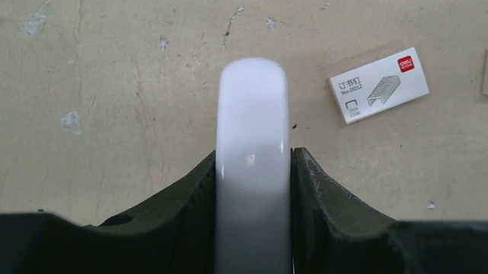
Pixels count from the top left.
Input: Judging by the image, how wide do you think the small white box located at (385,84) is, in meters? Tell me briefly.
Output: About 0.030 m.
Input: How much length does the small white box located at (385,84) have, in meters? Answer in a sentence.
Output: It's 0.054 m long.
